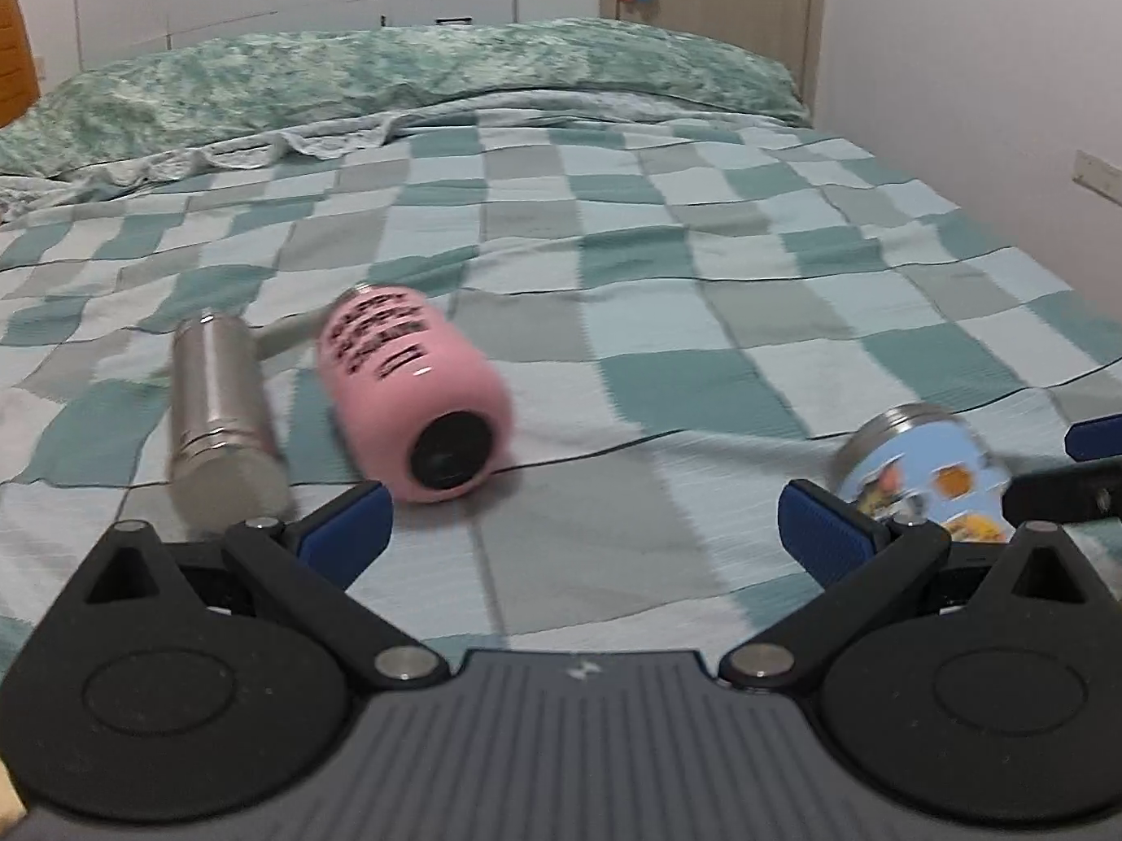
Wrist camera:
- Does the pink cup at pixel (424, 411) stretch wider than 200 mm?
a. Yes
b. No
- b
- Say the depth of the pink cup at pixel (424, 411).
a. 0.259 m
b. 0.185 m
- a
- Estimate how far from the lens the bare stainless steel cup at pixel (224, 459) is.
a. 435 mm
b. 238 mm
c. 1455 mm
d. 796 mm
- b
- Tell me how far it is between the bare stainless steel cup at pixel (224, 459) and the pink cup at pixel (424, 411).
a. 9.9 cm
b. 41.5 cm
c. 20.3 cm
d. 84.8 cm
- a
